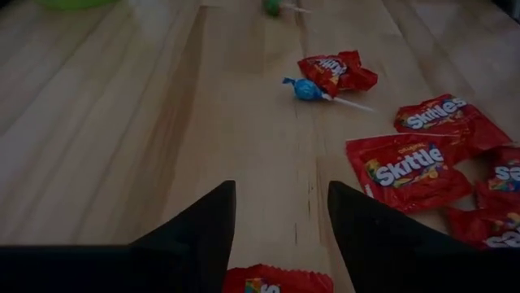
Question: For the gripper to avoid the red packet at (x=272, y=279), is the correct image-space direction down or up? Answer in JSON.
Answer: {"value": "up"}

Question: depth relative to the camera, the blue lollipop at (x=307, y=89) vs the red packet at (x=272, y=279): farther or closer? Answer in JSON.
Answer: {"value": "farther"}

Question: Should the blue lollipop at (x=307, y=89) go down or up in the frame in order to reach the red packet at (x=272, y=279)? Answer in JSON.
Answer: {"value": "down"}

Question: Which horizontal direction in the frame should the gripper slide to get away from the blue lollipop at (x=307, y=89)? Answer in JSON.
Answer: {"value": "left"}

